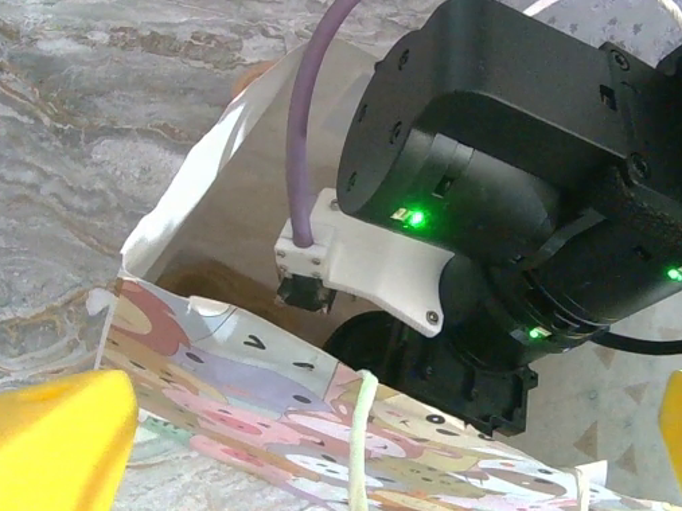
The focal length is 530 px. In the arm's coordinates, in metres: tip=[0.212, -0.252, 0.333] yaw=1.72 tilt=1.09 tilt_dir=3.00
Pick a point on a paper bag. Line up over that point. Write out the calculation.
Paper bag: pixel (232, 377)
Spot straight below the gripper: (150, 497)
Error right in the picture: about -0.012 m (measured in the arm's xy plane; from this camera angle, the point appears right of the landing spot)
Error up in the picture: about 0.022 m
Picture right, in the arm's axes = (cos(yaw), sin(yaw)) = (cos(1.72), sin(1.72)) = (-0.149, 0.989)
Picture up, in the arm's axes = (-sin(yaw), cos(yaw)) = (-0.989, -0.149)
Move = error right * picture right + error up * picture up = -0.012 * (-0.149, 0.989) + 0.022 * (-0.989, -0.149) = (-0.020, -0.015) m
Goal = tip + move = (0.212, -0.252) + (-0.020, -0.015) = (0.192, -0.267) m
Distance to move = sqrt((-0.020)^2 + (-0.015)^2) = 0.025 m
Already lined up (within 0.02 m)? 0.025 >= 0.02, so no
